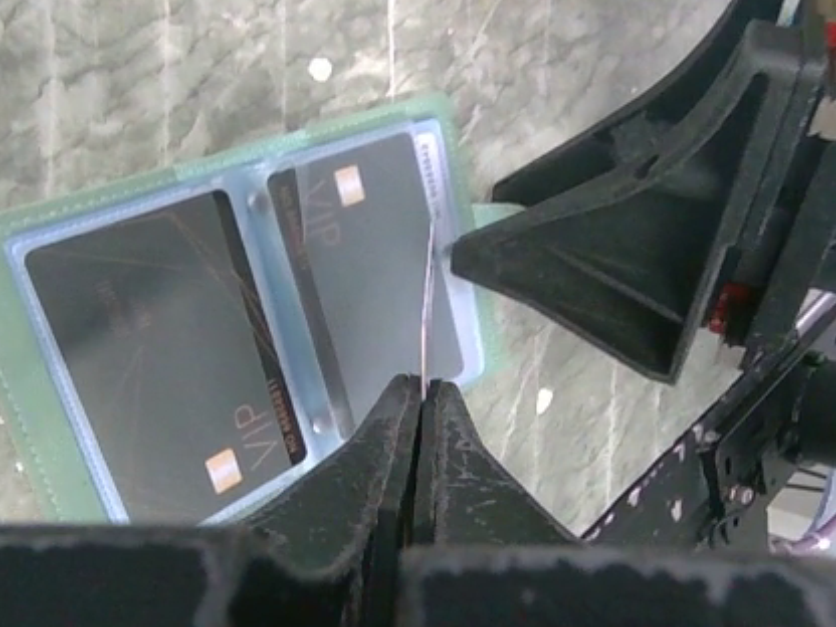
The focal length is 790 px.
(1) Measure the width of the dark credit card near (151, 300) from the image. (Unit: metres) Number only.
Solution: 0.052
(2) depth from camera for the dark credit card near (151, 300)
(Unit: metres) Number only.
Solution: 0.204
(3) What's your best estimate of how long the dark credit card near (151, 300) is, in metres? Number only.
Solution: 0.086
